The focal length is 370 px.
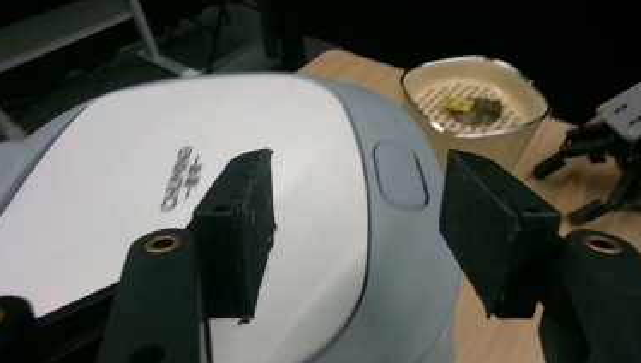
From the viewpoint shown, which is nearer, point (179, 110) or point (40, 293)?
point (40, 293)

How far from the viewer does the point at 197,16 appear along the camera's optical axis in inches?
98.26

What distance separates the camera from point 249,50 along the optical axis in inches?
83.91

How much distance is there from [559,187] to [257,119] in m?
0.45

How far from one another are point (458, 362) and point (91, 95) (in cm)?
213.1

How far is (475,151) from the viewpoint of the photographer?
37.5 centimetres

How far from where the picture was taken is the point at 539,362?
0.33 meters

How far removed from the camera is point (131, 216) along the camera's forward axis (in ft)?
0.50

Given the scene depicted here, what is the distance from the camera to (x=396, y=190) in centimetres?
15.3

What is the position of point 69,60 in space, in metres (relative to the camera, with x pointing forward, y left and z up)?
(2.028, 1.347, 0.649)

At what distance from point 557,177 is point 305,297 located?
0.49m

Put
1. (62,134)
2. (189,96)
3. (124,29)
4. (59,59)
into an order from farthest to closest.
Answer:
(124,29) > (59,59) > (189,96) > (62,134)

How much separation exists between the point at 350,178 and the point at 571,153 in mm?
418

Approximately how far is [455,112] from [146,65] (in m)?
2.10

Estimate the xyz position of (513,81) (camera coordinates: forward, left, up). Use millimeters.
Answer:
(422, -222, 116)

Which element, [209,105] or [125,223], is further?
[209,105]

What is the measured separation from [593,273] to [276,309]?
90 mm

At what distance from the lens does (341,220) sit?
0.15 metres

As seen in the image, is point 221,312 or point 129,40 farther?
point 129,40

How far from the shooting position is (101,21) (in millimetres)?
1854

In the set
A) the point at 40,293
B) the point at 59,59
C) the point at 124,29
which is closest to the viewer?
the point at 40,293

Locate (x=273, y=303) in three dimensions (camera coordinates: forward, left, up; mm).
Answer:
(124, 16, -41)

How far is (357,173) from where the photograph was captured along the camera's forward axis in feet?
0.53
